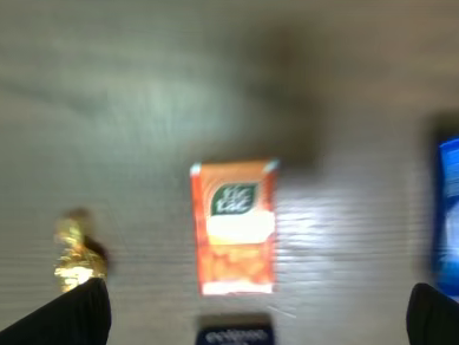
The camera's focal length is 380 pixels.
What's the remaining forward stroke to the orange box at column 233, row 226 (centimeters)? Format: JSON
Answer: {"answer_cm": 6.3}
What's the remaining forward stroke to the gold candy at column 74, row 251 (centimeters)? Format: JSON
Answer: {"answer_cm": 6.7}
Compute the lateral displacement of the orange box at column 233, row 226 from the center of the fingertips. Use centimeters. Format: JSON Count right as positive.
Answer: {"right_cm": -1.2}
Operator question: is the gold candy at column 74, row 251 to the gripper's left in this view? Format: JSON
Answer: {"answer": true}
